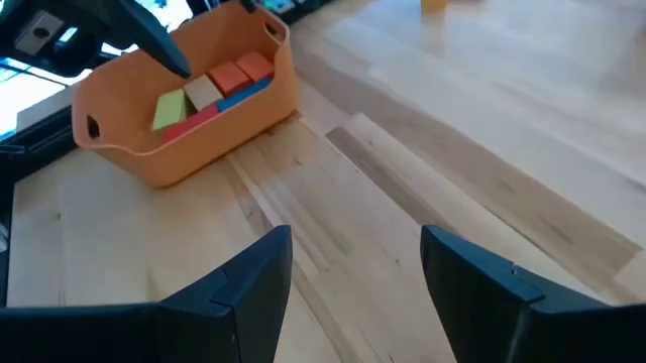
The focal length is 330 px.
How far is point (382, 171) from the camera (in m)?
0.28
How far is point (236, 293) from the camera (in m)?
0.06
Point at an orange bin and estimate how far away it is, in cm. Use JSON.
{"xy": [119, 91], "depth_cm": 35.2}
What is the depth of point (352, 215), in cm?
25.9
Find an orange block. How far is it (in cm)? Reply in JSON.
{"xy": [232, 81], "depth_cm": 35.4}
